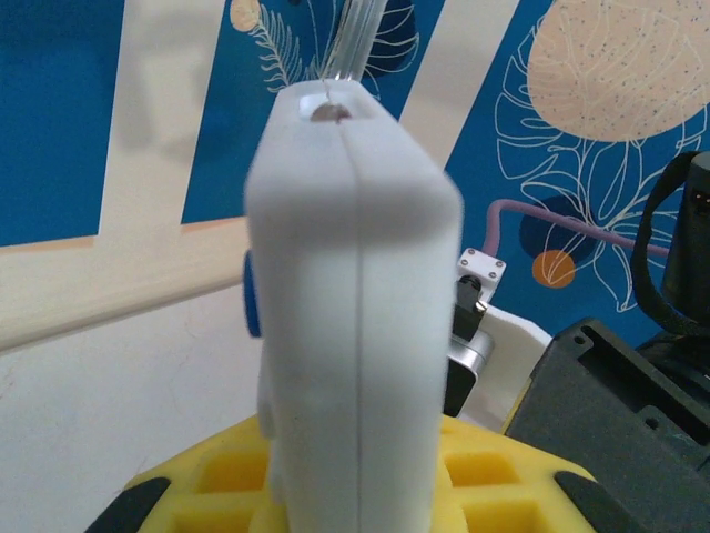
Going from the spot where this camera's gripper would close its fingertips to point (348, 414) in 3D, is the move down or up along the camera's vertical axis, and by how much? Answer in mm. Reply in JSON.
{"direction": "up", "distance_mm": 19}

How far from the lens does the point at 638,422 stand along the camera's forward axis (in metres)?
0.10

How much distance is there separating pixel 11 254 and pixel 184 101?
0.889ft

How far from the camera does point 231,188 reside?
710 millimetres

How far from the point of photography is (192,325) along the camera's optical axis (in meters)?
0.67

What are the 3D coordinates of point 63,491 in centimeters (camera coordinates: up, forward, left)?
(-20.8, 39.9, 27.0)

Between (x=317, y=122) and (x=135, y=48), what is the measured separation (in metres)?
0.54

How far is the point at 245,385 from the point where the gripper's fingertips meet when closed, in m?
0.54

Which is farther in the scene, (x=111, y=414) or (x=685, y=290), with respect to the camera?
(x=111, y=414)

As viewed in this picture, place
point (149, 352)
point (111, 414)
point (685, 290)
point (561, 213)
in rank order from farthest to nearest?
point (561, 213), point (149, 352), point (111, 414), point (685, 290)

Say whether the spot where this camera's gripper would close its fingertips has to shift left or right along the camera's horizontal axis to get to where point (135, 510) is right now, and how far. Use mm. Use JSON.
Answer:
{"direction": "left", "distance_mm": 30}

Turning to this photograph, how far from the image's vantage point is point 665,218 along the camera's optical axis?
581 mm

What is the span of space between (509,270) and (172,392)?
52.7 centimetres

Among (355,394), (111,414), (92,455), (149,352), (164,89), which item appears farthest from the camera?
(149,352)

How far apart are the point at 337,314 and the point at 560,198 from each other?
27.08 inches

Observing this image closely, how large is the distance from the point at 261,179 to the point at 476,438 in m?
0.06

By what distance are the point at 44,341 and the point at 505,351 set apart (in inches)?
22.98

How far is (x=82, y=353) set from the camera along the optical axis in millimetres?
547

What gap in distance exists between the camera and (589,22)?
593mm

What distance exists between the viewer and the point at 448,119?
0.71 m

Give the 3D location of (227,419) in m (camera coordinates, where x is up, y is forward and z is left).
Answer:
(-0.189, 0.536, 0.157)

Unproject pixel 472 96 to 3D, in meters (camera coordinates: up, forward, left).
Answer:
(0.269, 0.689, -0.185)

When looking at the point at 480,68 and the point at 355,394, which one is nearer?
the point at 355,394

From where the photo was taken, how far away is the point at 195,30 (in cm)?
52.8

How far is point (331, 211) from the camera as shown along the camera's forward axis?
0.04 meters

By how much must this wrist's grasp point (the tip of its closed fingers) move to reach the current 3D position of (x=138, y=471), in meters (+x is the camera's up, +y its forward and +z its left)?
(-0.174, 0.346, 0.223)
